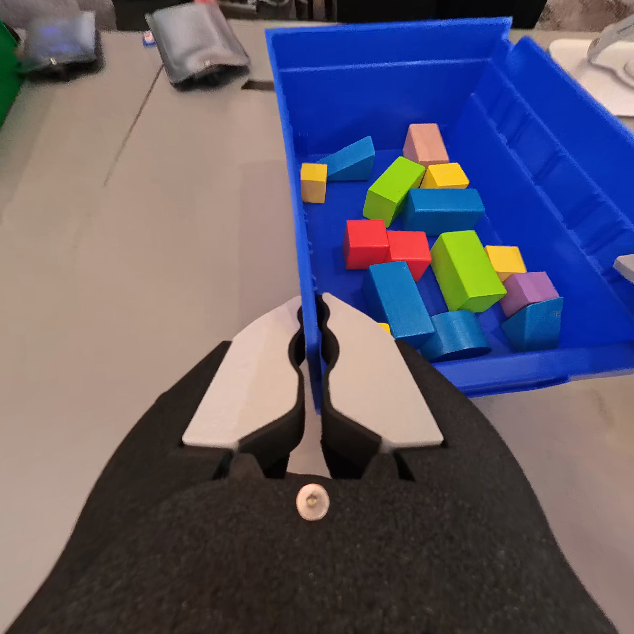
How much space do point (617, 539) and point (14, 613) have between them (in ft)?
1.273

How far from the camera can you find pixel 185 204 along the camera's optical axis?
28.5 centimetres

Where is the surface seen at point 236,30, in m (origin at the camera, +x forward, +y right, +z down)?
(0.414, -0.126, -0.446)

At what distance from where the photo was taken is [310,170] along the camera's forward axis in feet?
0.824

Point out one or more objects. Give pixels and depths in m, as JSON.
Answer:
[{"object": "green block", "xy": [463, 270], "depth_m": 0.199}, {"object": "grey table", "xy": [154, 240], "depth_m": 0.267}, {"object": "blue plastic bin", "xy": [377, 92], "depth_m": 0.255}]

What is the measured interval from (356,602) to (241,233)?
0.276m

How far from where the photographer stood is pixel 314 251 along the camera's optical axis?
0.241 m

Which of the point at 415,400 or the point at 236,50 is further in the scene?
the point at 236,50

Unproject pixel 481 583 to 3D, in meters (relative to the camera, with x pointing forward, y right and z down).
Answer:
(0.040, 0.025, 0.040)

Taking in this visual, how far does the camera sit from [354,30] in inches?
8.57

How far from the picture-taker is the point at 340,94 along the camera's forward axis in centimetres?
25.4

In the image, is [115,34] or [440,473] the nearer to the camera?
[440,473]

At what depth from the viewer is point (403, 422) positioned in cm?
6.8

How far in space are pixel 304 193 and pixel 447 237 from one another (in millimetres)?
137

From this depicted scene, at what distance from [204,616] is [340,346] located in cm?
6.8

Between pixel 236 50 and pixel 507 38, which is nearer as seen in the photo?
pixel 507 38

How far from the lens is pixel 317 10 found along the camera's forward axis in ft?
5.571

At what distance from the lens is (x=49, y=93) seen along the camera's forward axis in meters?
0.399
